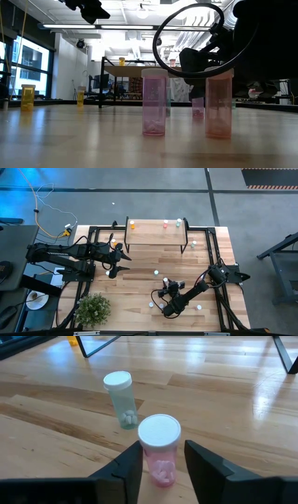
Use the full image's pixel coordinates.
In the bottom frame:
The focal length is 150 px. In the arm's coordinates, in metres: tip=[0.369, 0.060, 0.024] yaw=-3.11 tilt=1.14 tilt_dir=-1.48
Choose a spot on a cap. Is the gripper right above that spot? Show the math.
Cap: at (159, 431)
Going straight down, the gripper lands at: (166, 445)
Error right in the picture ≈ -0.003 m
Error up in the picture ≈ -0.007 m (measured parallel to the ground, though from here the point appears above the landing spot)
Picture right, in the arm's axes = (cos(yaw), sin(yaw)) = (cos(-3.11), sin(-3.11)) = (-1.000, -0.032)
Picture up, in the arm's axes = (-sin(yaw), cos(yaw)) = (0.032, -1.000)
Move = error right × picture right + error up × picture up = -0.003 × (-1.000, -0.032) + (-0.007) × (0.032, -1.000) = (0.003, 0.007) m
Target = tip + move = (0.369, 0.060) + (0.003, 0.007) = (0.372, 0.067) m
Distance to move = √(0.003² + 0.007²) = 0.008 m
Lined up (within 0.02 m)? 0.008 < 0.02, so yes
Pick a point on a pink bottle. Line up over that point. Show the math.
Pink bottle: at (160, 464)
Going straight down, the gripper lands at: (166, 445)
Error right in the picture ≈ -0.005 m
Error up in the picture ≈ -0.015 m
Picture right, in the arm's axes = (cos(yaw), sin(yaw)) = (cos(-3.11), sin(-3.11)) = (-1.000, -0.032)
Picture up, in the arm's axes = (-sin(yaw), cos(yaw)) = (0.032, -1.000)
Move = error right × picture right + error up × picture up = -0.005 × (-1.000, -0.032) + (-0.015) × (0.032, -1.000) = (0.005, 0.015) m
Target = tip + move = (0.369, 0.060) + (0.005, 0.015) = (0.374, 0.075) m
Distance to move = √(0.005² + 0.015²) = 0.016 m
Lined up already (within 0.02 m)? 0.016 < 0.02, so yes
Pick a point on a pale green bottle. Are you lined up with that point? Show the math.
Pale green bottle: at (122, 401)
Going straight down, the gripper lands at: (166, 445)
Error right in the picture ≈ -0.041 m
Error up in the picture ≈ 0.054 m
Picture right, in the arm's axes = (cos(yaw), sin(yaw)) = (cos(-3.11), sin(-3.11)) = (-1.000, -0.032)
Picture up, in the arm's axes = (-sin(yaw), cos(yaw)) = (0.032, -1.000)
Move = error right × picture right + error up × picture up = -0.041 × (-1.000, -0.032) + 0.054 × (0.032, -1.000) = (0.043, -0.053) m
Target = tip + move = (0.369, 0.060) + (0.043, -0.053) = (0.412, 0.007) m
Distance to move = √(0.043² + (-0.053)²) = 0.068 m
Lined up (within 0.02 m)? 0.068 ≥ 0.02, so no
